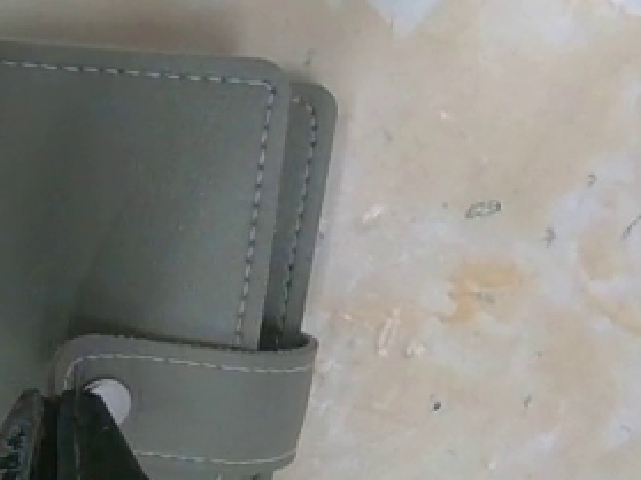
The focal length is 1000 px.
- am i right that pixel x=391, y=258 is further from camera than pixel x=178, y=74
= yes
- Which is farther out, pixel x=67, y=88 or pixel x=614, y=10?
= pixel x=614, y=10
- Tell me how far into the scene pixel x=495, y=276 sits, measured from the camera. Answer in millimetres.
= 187
